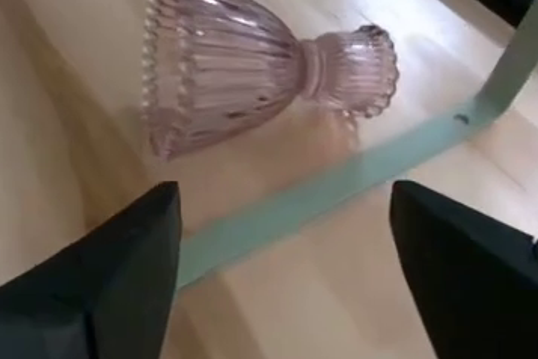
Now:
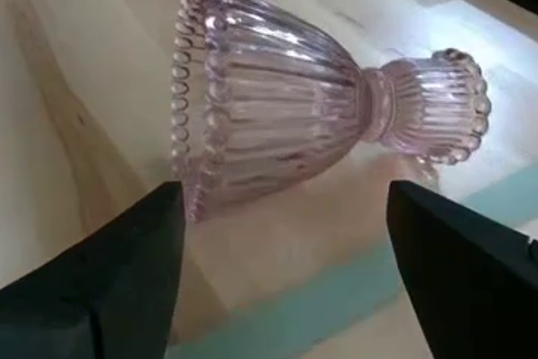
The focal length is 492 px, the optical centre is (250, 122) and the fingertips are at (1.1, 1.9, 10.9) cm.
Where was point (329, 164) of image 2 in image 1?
[271, 117]
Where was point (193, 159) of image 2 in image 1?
[161, 109]
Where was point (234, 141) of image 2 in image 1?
[198, 102]
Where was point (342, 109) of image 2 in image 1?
[282, 76]
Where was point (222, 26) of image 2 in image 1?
[190, 14]
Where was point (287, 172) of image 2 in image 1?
[238, 124]
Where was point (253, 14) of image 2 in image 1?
[215, 1]
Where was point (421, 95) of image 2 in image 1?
[346, 65]
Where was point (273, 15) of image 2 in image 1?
[231, 2]
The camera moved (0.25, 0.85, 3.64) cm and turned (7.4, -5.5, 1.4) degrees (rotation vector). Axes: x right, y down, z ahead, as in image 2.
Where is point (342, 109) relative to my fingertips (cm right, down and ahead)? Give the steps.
Match in image 1: (282, 76)
Lens distortion: small
With the camera's turn undone = (282, 76) rotated by (-7.4, 5.5, -1.4) degrees = (329, 138)
Parallax in y = 138 - 109 = 29 px
Pixels from centre = 138 - 122 = 16 px
Depth = (focal length · move down - pixels from centre · move ahead) / parallax = (492 · 0.85 - 16 · 3.64) / 29 = (418.2 - 58.24) / 29 = 359.96 / 29 = 12.4 cm
Right of the camera = (x - centre x) · depth / focal length = (342 - 250) · 12.4 / 492 = 2.3 cm
Down from the camera = (y - centre y) · depth / focal length = (109 - 122) · 12.4 / 492 = -0.3 cm
From the fingertips = (right, down, depth) - fingertips = (2.3, -0.3, 12.4) - (1.1, 1.9, 10.9) = (1.2, -2.2, 1.5) cm
Would the fingertips close on that exact spot? no
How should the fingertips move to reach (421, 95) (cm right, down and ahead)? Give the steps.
Match in image 1: (346, 65)
Lens distortion: small
With the camera's turn undone = (346, 65) rotated by (-7.4, 5.5, -1.4) degrees = (395, 125)
Parallax in y = 125 - 95 = 30 px
Pixels from centre = 125 - 122 = 3 px
Depth = (focal length · move down - pixels from centre · move ahead) / parallax = (492 · 0.85 - 3 · 3.64) / 30 = (418.2 - 10.92) / 30 = 407.28 / 30 = 13.6 cm
Right of the camera = (x - centre x) · depth / focal length = (421 - 250) · 13.6 / 492 = 4.7 cm
Down from the camera = (y - centre y) · depth / focal length = (95 - 122) · 13.6 / 492 = -0.7 cm
From the fingertips = (right, down, depth) - fingertips = (4.7, -0.7, 13.6) - (1.1, 1.9, 10.9) = (3.6, -2.6, 2.7) cm
Would the fingertips close on that exact spot? no
